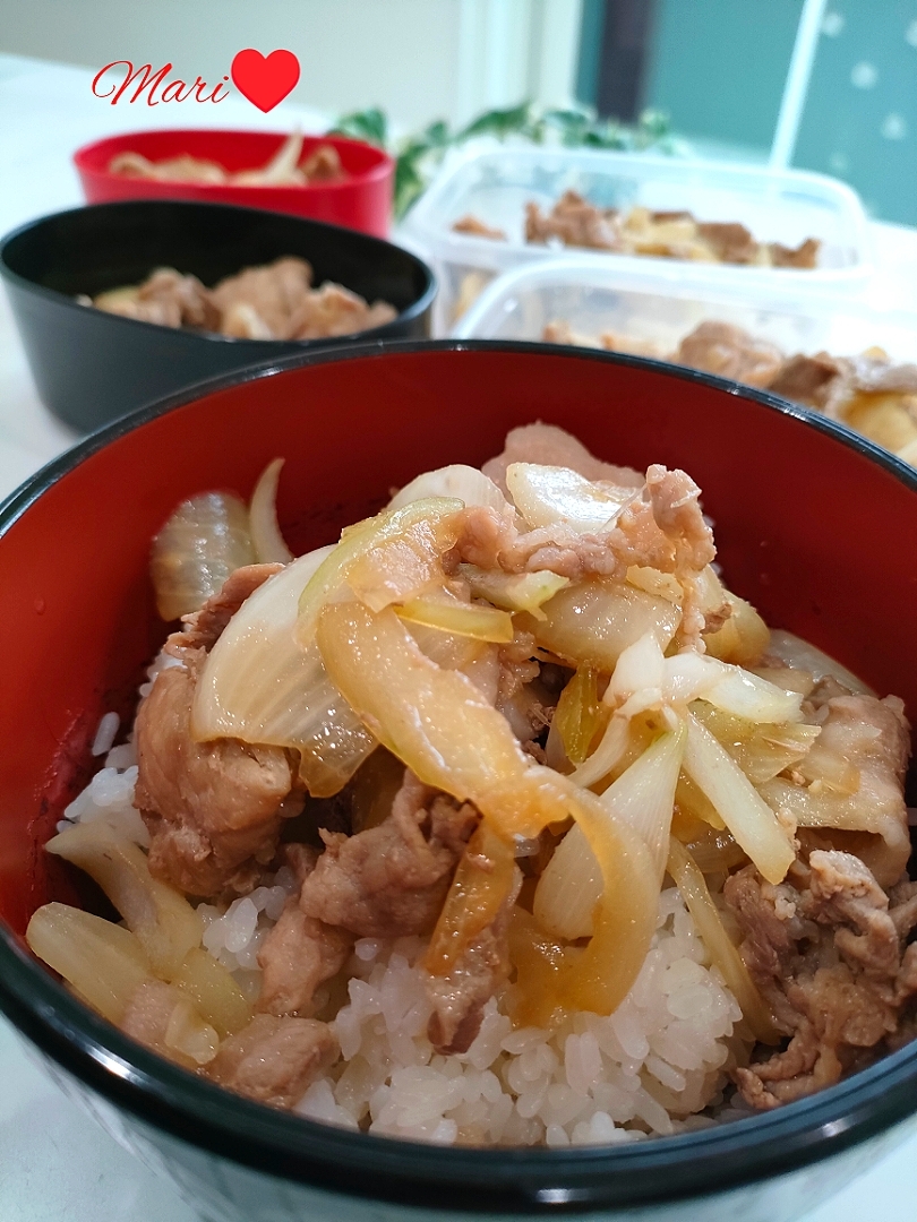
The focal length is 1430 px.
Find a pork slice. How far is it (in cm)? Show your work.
Location: (605, 551)
Endpoints: (453, 553), (706, 524)
Apparent size = √((706 - 453)² + (553 - 524)²) = 255 px
Real size ≈ 3.7 cm
Depth = focal length × real size / apparent size = 1430 × 3.7 / 255 = 20.7 cm
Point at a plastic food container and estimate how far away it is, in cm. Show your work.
Location: (626, 188)
Endpoints: (410, 214), (865, 222)
Apparent size = √((865 - 410)² + (222 - 214)²) = 455 px
Real size ≈ 16.6 cm
Depth = focal length × real size / apparent size = 1430 × 16.6 / 455 = 52.2 cm
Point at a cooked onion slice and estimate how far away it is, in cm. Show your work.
Location: (500, 793)
Endpoints: (342, 602), (636, 977)
Apparent size = √((636 - 342)² + (977 - 602)²) = 477 px
Real size ≈ 6.4 cm
Depth = focal length × real size / apparent size = 1430 × 6.4 / 477 = 19.2 cm
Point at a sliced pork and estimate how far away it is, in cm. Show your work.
Location: (392, 867)
Endpoints: (324, 921), (468, 805)
Apparent size = √((468 - 324)² + (921 - 805)²) = 185 px
Real size ≈ 2.5 cm
Depth = focal length × real size / apparent size = 1430 × 2.5 / 185 = 19.3 cm
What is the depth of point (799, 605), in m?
0.261
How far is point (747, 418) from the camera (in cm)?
25.7
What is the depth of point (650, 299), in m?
0.422
